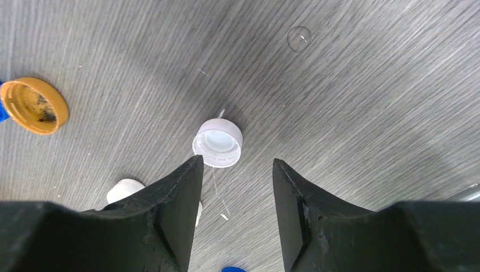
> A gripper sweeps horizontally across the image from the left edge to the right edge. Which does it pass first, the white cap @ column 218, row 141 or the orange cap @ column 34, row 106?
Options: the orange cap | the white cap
the orange cap
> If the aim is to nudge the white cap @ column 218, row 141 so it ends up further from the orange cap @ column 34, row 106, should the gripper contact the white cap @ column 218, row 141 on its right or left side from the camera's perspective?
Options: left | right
left
